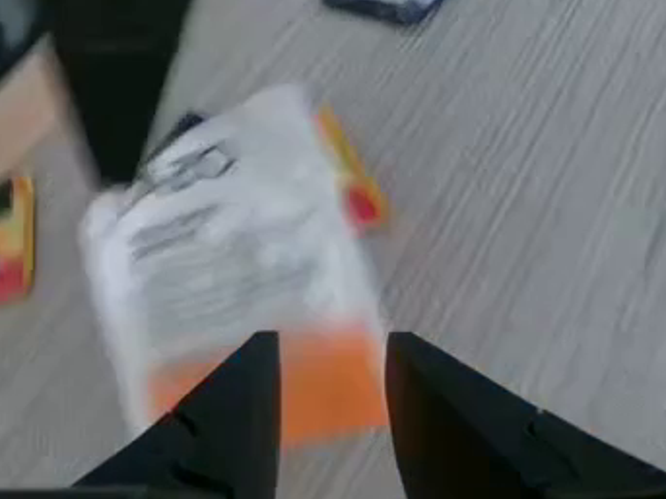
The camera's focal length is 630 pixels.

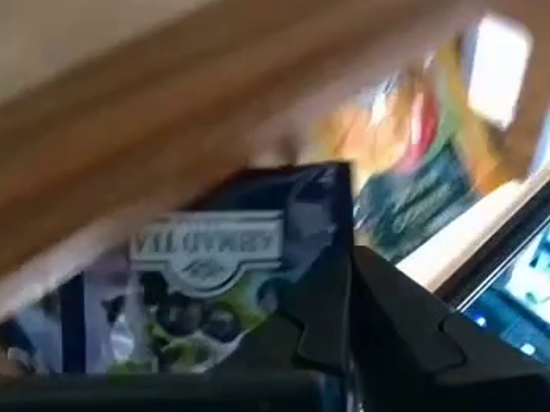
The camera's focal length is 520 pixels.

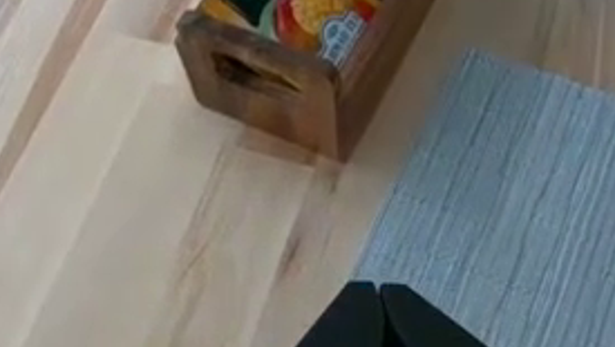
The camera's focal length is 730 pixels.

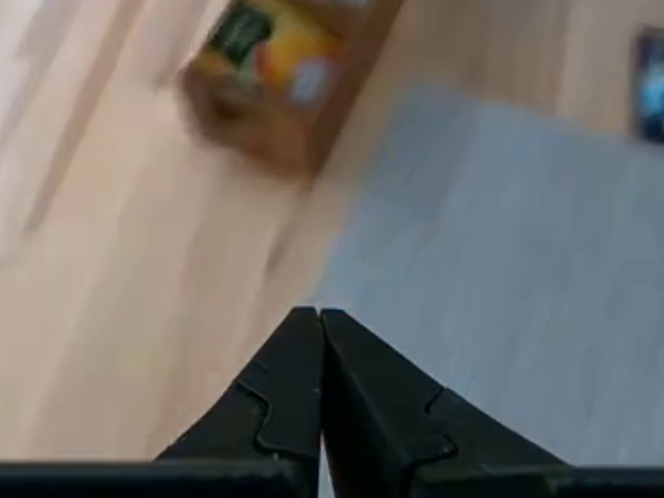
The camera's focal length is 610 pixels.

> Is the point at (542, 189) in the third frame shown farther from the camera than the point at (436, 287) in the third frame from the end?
No
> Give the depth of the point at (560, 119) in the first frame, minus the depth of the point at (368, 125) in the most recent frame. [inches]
-3.2 inches
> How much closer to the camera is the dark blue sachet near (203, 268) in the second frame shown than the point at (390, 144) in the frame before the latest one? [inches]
8.9 inches
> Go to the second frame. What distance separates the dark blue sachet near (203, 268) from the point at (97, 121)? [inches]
About 1.5 inches
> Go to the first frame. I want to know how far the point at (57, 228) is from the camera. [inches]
About 11.7 inches
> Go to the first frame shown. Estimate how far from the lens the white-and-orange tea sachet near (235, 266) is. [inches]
About 5.8 inches
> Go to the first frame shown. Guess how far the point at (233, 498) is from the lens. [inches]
About 2.4 inches
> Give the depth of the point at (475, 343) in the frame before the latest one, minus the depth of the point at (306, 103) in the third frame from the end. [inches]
-1.0 inches
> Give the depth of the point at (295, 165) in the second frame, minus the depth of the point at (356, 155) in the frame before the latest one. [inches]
-8.5 inches
